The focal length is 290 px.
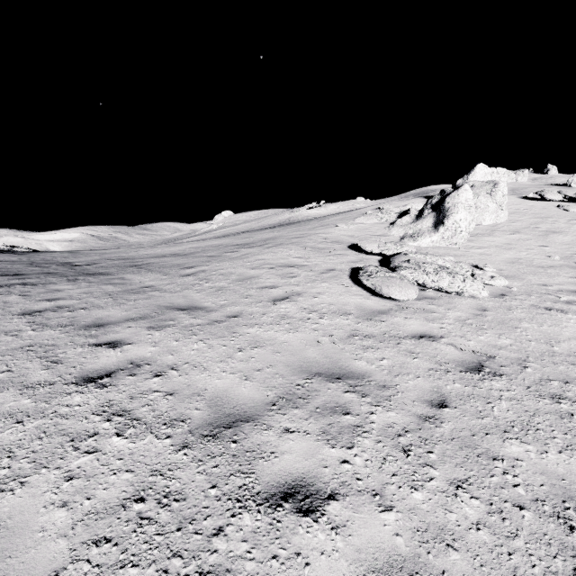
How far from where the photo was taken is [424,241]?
486 inches

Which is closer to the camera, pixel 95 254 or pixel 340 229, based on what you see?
pixel 340 229

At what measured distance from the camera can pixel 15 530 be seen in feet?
7.59

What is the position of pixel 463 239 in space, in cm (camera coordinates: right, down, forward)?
(749, -205, 1227)

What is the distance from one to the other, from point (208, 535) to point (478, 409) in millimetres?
3455

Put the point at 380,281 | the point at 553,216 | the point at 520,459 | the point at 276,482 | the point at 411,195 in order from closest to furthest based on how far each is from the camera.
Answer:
the point at 276,482
the point at 520,459
the point at 380,281
the point at 553,216
the point at 411,195

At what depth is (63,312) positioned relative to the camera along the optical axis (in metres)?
6.71

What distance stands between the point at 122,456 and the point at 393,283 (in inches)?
241

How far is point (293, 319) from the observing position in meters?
6.16

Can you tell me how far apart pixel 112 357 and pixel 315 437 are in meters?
3.52

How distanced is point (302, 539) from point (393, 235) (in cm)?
1351

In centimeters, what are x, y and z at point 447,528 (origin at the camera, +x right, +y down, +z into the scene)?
(134, 201, 241)

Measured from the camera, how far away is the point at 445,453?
3111 millimetres

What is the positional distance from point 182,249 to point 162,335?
1152cm

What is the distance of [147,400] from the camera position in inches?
147

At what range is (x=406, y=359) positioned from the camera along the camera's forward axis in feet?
15.9

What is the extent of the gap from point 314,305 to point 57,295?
23.7 feet

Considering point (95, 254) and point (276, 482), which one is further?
point (95, 254)

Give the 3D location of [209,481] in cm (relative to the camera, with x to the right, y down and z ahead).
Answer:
(-75, 184, 274)

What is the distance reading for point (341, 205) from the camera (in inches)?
1999

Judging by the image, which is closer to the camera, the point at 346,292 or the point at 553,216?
the point at 346,292

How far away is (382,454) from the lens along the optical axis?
3.07 metres

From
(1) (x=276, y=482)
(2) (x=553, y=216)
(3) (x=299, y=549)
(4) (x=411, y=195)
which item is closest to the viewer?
(3) (x=299, y=549)
